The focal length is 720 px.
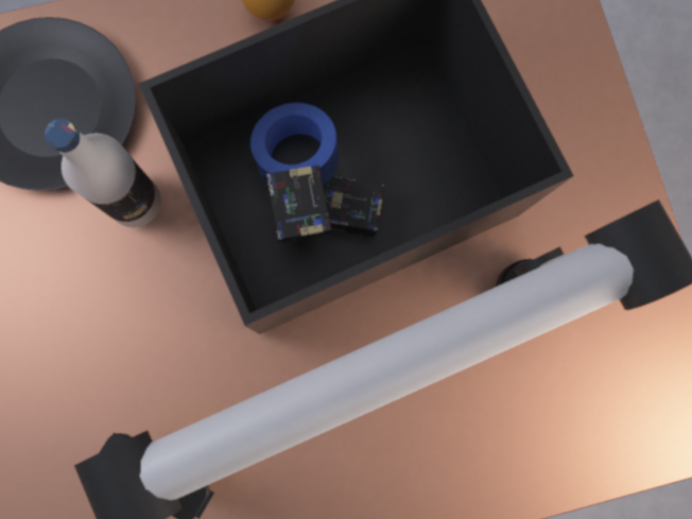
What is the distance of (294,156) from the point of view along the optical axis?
3.343 feet

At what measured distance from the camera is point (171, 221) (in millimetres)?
1001

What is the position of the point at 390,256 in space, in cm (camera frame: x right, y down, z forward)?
(4.8, -0.4, 78.4)

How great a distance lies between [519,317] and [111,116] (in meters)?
0.70

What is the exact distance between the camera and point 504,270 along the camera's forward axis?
0.99 m

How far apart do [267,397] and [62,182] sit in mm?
578

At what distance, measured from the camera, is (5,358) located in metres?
0.96

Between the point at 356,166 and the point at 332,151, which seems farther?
the point at 356,166

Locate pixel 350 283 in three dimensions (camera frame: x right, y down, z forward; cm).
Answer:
(0.6, 2.9, 85.4)

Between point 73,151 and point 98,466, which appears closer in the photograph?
point 98,466

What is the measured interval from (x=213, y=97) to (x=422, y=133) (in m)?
0.31

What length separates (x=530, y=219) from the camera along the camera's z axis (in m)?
1.02

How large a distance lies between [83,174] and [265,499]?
18.98 inches

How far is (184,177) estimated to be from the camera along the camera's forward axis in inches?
30.96

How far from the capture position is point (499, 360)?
3.258 ft

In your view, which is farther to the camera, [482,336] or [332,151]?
[332,151]

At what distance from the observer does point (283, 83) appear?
0.96 meters
